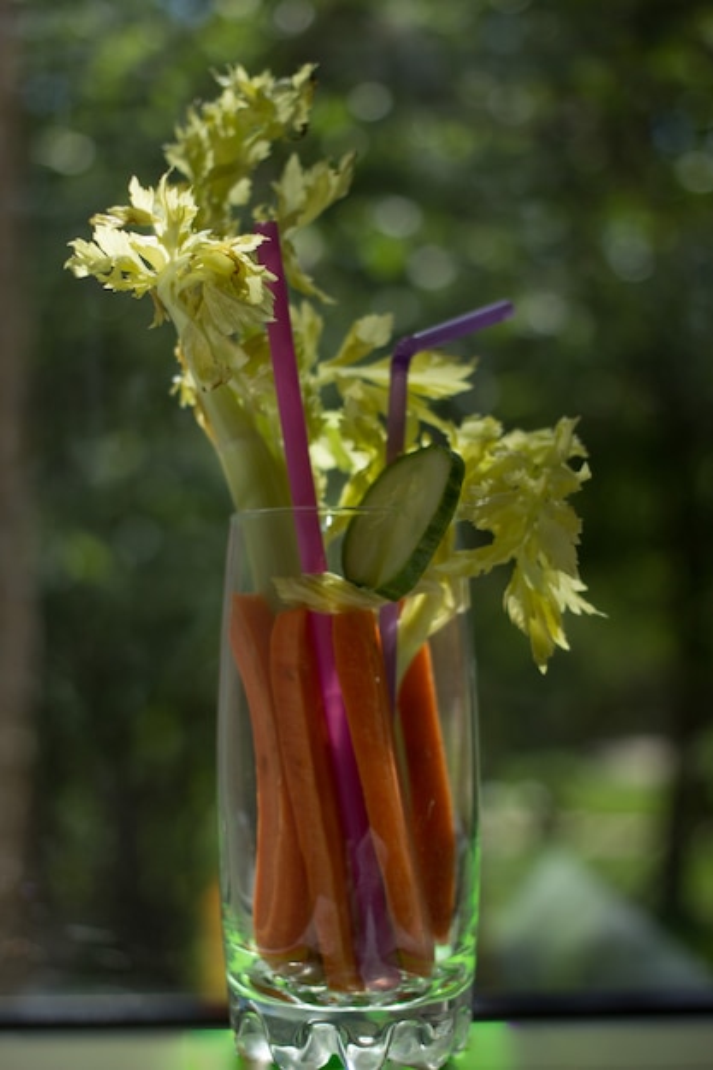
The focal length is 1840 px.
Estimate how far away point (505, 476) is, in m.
0.485
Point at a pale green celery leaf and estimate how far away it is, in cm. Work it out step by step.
Location: (525, 525)
Endpoints: (513, 433), (544, 665)
Size in pixels = √((544 − 513)² + (665 − 433)²) = 234 px
Real size ≈ 6.1 cm
Depth = focal length × real size ÷ size in pixels = 1840 × 6.1 ÷ 234 = 48.0 cm
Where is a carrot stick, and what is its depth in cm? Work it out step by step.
Location: (312, 793)
Endpoints: (284, 612), (342, 988)
Size in pixels = √((342 − 284)² + (988 − 612)²) = 380 px
Real size ≈ 10.0 cm
Depth = focal length × real size ÷ size in pixels = 1840 × 10.0 ÷ 380 = 48.4 cm
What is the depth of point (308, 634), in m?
0.486
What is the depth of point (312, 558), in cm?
48.7
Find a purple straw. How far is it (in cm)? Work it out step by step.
Location: (322, 623)
Endpoints: (265, 223), (378, 976)
Size in pixels = √((378 − 265)² + (976 − 223)²) = 761 px
Real size ≈ 20.2 cm
Depth = focal length × real size ÷ size in pixels = 1840 × 20.2 ÷ 761 = 48.8 cm
